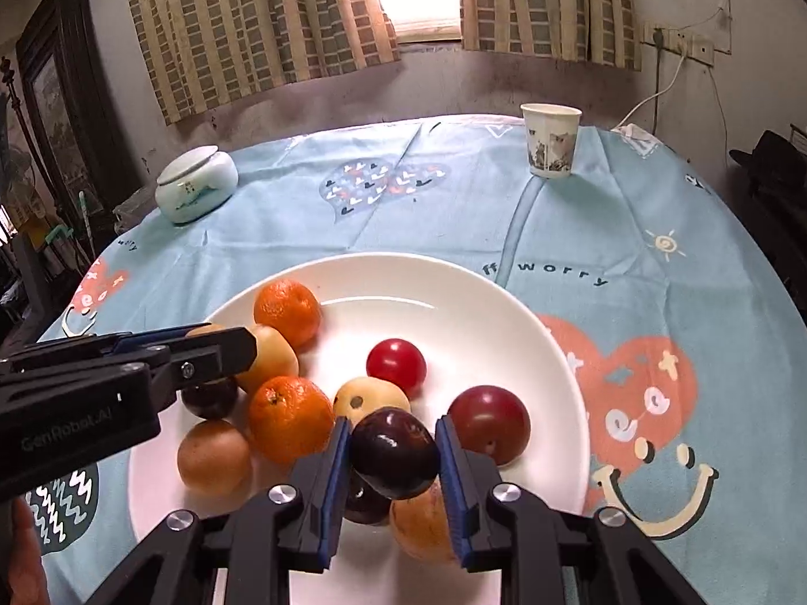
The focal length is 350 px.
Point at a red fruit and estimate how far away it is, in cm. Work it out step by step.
Pixel: (395, 360)
Opposite edges: (371, 350), (425, 376)
Span in pixels = √((425 - 371)² + (376 - 350)²) = 60 px
Real span ≈ 3.2 cm
Distance from the camera = focal length · real span / span in pixels = 350 · 3.2 / 60 = 18.7 cm
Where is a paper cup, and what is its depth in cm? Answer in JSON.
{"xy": [552, 126], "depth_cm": 30.8}
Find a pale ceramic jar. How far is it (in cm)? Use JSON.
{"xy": [200, 178], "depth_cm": 40.8}
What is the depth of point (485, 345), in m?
0.203
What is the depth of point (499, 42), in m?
0.622
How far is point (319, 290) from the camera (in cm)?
24.7
